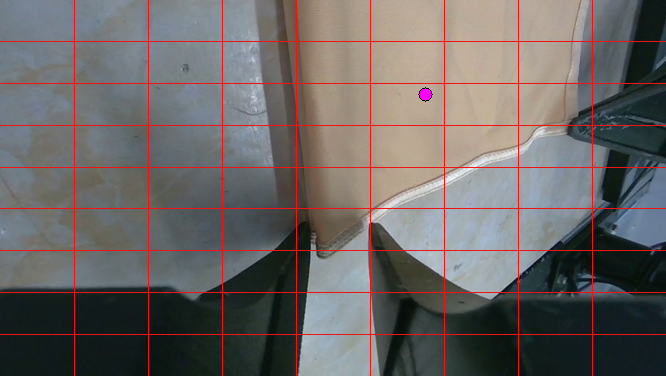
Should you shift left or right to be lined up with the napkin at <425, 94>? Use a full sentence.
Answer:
Relative to the end effector, the napkin at <425, 94> falls on the right.
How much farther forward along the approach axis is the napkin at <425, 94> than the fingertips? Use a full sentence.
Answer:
The fingertips would draw even with the napkin at <425, 94> after a forward move of 6.3 centimeters.
